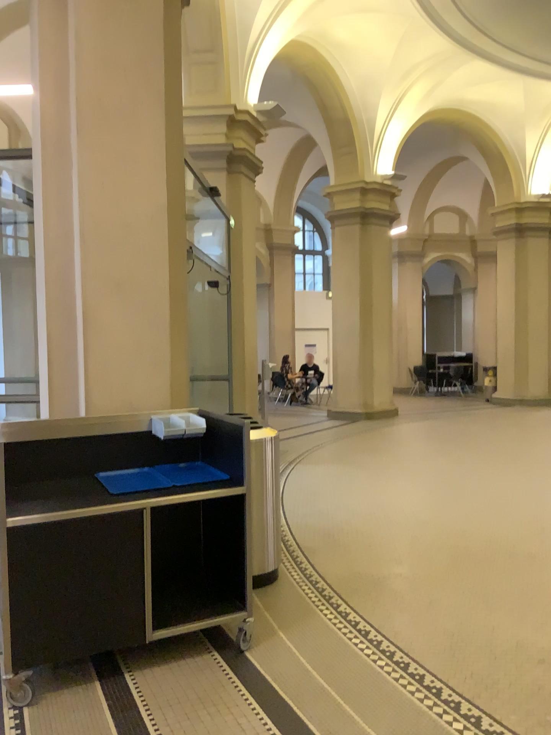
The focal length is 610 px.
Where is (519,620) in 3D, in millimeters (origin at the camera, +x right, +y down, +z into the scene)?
(1371, 1438, 3463)

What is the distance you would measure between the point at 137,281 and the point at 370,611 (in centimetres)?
241

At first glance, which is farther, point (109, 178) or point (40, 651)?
point (109, 178)

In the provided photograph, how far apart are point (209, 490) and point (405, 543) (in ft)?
7.09

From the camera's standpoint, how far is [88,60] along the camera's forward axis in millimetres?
3596

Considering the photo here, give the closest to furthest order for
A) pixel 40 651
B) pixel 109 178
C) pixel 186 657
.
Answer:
pixel 40 651 < pixel 186 657 < pixel 109 178

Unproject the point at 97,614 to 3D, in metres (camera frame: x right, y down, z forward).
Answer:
(-0.85, 1.18, 2.90)

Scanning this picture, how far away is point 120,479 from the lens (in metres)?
3.33

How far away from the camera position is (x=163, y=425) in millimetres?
3641

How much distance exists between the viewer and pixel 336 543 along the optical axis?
15.5ft

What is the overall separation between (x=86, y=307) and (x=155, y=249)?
0.55 meters

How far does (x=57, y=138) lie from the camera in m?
3.72

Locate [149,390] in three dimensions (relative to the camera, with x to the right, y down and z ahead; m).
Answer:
(-0.80, 0.16, 3.85)

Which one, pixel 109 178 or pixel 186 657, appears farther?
pixel 109 178

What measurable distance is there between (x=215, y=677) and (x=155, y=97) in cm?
328

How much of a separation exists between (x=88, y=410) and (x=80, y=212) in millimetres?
1193

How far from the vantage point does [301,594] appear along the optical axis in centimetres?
384

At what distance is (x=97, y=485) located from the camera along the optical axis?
3287mm

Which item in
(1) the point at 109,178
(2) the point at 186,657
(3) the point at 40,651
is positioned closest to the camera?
(3) the point at 40,651

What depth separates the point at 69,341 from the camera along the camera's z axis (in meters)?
3.79

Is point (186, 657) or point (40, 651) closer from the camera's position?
point (40, 651)

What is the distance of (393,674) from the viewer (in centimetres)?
291

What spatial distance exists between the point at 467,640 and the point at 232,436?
1642 mm
